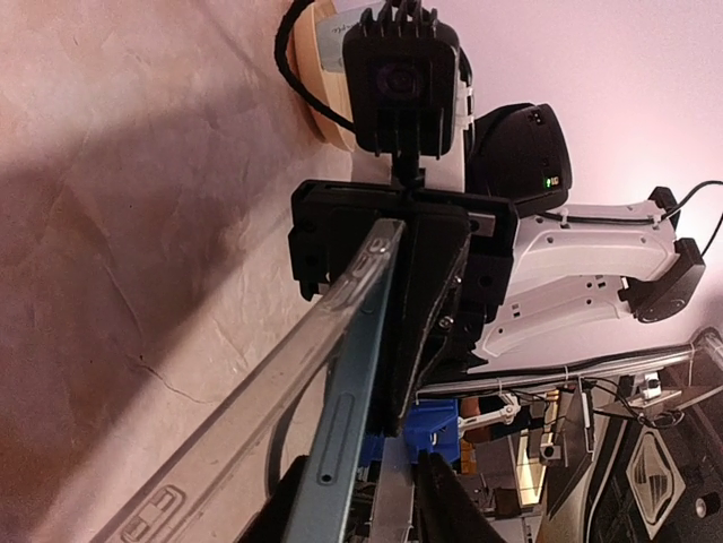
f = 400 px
Is the spot at pixel (386, 270) more distant from the camera than 8 cm? Yes or no?
yes
How far away does the spot at pixel (29, 137) sit from the point where this was shot?
about 8.5 cm
From where this photo was taken, how far away is the spot at pixel (362, 41)?
about 10.3 cm
Estimate the real-world distance between the spot at pixel (473, 470) and the spot at pixel (57, 257).
about 423.9 cm
Check whether the distance from the camera to the spot at pixel (368, 31) is below 4 cm. Yes or no?
no
From this vantage point, how far off is the spot at pixel (285, 246)?
about 28.6 cm
